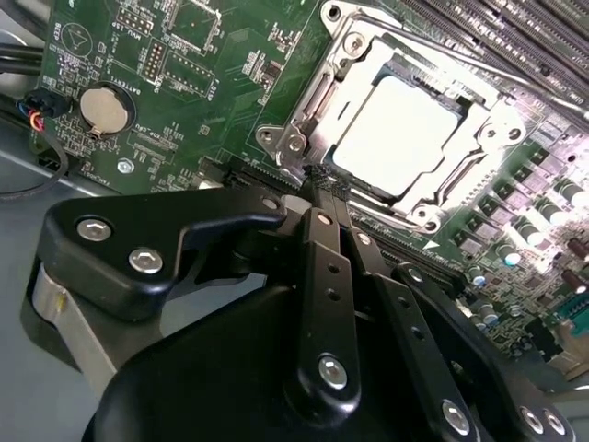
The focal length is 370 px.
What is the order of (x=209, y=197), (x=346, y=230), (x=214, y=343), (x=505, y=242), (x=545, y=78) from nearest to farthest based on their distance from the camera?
(x=214, y=343)
(x=209, y=197)
(x=346, y=230)
(x=545, y=78)
(x=505, y=242)

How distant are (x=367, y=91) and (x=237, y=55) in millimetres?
54

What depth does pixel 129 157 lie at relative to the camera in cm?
17.2

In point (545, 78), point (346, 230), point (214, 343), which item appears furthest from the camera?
point (545, 78)

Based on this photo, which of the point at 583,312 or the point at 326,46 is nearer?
the point at 326,46

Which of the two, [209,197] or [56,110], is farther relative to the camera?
[56,110]

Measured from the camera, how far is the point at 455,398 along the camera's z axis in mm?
69

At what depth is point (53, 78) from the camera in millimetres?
154

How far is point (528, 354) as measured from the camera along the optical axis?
225mm

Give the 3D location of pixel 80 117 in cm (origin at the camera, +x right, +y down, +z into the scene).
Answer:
(-9.5, -4.5, 16.1)

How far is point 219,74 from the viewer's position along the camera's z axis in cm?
15.1

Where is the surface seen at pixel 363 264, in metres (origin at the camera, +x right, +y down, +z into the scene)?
(0.020, 0.013, 0.107)

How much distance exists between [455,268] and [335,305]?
5.69 inches

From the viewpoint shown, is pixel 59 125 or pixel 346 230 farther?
pixel 59 125

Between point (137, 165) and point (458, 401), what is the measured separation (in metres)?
0.16

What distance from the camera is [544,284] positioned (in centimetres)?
20.4

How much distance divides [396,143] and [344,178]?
2.7 cm

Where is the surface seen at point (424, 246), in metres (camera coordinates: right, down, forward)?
(0.070, 0.014, 0.193)

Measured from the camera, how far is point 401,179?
0.16 m

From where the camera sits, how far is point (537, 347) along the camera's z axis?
21.1 centimetres

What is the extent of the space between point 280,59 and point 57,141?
0.10 m

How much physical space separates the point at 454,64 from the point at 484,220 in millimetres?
77

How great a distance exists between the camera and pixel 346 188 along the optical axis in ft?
0.52
